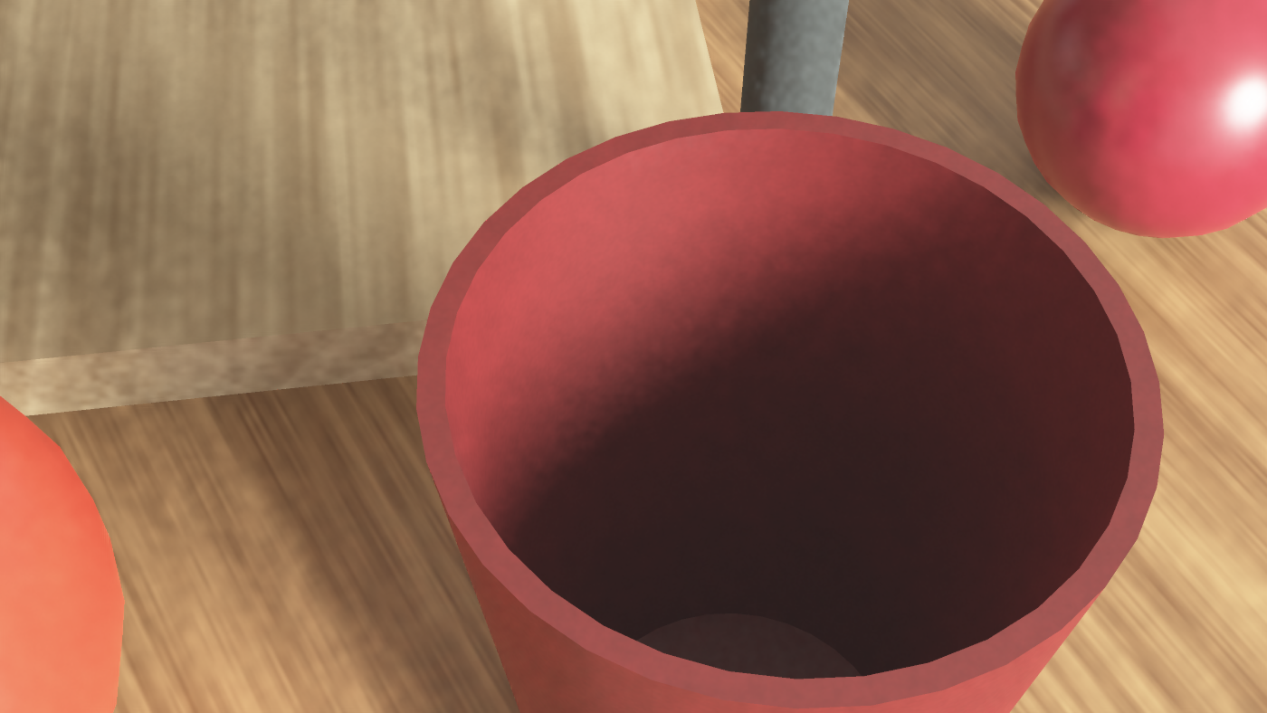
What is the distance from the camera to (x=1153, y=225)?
30.3 centimetres

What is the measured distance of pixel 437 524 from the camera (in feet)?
0.929

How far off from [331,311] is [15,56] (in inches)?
3.73

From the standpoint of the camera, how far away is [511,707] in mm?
263

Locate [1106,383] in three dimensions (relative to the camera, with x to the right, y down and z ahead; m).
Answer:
(0.052, 0.003, 0.184)

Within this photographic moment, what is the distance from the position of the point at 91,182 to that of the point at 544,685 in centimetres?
17.3

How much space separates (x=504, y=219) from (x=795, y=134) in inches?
1.46

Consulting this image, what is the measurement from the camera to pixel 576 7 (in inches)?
13.46

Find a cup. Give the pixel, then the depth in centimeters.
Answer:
[784, 424], 23.7 centimeters

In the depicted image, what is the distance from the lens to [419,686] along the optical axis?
26.5 centimetres

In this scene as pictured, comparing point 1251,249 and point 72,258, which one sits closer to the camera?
point 72,258

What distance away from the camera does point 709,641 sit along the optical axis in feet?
0.871

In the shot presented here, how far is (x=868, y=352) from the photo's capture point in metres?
0.222

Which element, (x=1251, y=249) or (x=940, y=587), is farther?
(x=1251, y=249)

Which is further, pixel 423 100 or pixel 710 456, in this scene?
pixel 423 100

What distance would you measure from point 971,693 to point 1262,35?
167 mm

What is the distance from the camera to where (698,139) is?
20.0cm

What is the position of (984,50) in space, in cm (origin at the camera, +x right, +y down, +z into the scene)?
(7.5, -6.5, 35.8)
